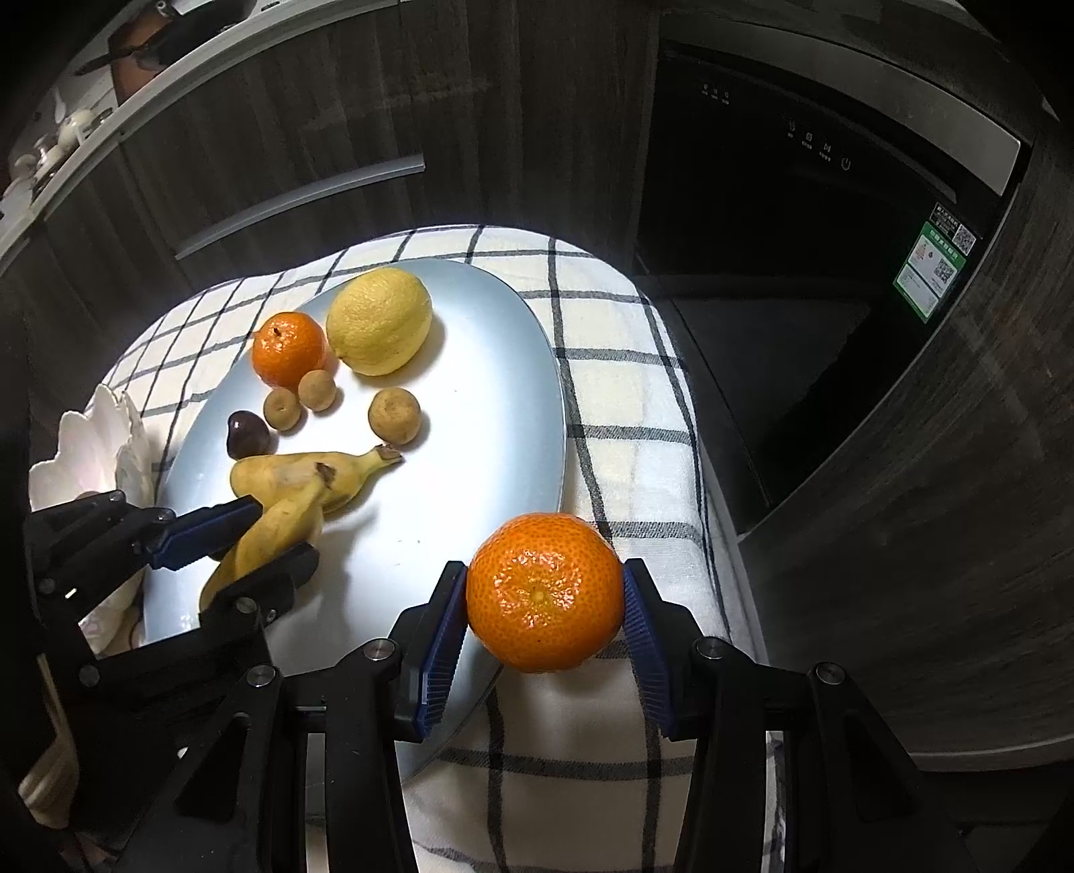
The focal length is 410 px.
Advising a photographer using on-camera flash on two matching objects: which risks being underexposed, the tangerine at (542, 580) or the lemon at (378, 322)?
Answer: the lemon
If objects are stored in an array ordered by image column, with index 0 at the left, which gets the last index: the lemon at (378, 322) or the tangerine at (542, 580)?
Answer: the tangerine
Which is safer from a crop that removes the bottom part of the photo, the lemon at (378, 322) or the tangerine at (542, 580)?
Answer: the lemon
